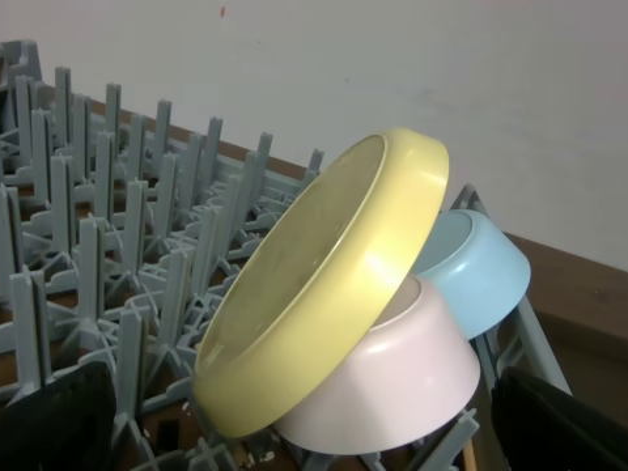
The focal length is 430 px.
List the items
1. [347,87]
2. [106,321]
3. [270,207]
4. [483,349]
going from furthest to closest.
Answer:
[347,87]
[270,207]
[483,349]
[106,321]

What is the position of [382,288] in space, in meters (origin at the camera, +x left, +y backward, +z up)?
(-0.023, -0.143, -0.018)

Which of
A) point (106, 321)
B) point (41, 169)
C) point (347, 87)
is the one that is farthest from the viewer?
point (347, 87)

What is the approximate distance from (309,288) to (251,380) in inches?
1.59

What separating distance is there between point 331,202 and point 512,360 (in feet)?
0.525

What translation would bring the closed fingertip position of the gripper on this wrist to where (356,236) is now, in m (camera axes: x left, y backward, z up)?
(-0.017, -0.052, 0.034)

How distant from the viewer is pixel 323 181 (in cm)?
24.9

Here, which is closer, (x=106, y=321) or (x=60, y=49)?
(x=106, y=321)

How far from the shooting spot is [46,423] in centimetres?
7.0

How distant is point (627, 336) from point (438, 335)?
406 mm

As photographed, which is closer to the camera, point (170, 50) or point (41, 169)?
point (41, 169)

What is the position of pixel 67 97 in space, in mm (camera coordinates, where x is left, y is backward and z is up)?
(252, -427, 141)

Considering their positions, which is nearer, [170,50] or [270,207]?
[270,207]

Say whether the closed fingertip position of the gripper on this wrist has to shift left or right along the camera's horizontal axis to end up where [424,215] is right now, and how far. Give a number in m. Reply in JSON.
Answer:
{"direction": "right", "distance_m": 0.042}

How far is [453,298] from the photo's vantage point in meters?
0.271

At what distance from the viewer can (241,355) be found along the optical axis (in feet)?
0.530

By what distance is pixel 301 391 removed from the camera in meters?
0.150

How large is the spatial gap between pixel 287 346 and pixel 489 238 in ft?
0.620

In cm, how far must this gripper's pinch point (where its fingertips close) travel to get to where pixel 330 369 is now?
5.3

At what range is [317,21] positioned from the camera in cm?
52.5

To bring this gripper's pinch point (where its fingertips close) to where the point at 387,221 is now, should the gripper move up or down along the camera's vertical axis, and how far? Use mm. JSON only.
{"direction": "up", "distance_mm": 39}

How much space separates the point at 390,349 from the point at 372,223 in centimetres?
7.1

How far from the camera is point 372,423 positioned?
0.609 feet

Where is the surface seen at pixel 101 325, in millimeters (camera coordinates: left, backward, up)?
(138, -271, -58)

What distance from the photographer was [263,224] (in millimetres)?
435

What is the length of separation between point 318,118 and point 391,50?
0.414 ft

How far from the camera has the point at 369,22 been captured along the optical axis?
1.702 ft
